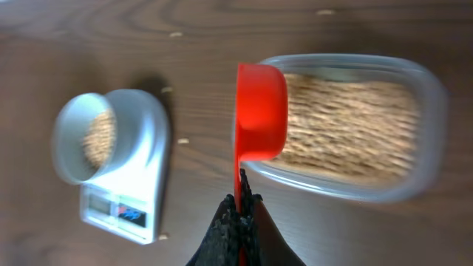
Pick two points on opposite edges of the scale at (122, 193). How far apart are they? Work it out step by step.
True size ~ 22.4 cm
Edges: (115, 233), (135, 90)
Apparent size = sqrt((135 - 115)**2 + (233 - 90)**2) = 144 px
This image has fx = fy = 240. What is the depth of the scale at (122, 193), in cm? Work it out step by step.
Distance = focal length * true size / apparent size = 240 * 22.4 / 144 = 37.3 cm
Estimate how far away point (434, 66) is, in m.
0.237
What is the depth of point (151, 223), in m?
0.339
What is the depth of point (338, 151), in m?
0.228
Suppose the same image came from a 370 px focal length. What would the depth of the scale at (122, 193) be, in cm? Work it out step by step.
Distance = focal length * true size / apparent size = 370 * 22.4 / 144 = 57.6 cm
